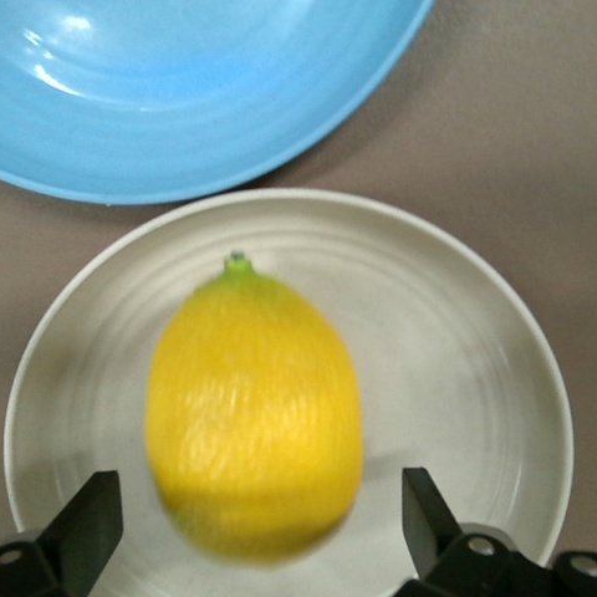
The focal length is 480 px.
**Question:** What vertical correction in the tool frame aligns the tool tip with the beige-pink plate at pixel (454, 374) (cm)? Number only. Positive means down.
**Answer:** -3.2

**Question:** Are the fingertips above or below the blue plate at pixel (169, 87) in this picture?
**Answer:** below

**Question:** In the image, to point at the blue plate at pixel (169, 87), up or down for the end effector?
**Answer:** up

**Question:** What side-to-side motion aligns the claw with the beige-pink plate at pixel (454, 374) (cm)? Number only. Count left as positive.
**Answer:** -6.7

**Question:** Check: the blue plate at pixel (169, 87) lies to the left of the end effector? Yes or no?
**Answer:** yes

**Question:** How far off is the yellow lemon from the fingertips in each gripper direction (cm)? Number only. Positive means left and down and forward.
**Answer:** [+0.1, -2.8, -2.0]

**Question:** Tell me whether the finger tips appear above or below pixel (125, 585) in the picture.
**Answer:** above

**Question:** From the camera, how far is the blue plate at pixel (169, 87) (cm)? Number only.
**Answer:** 14.8

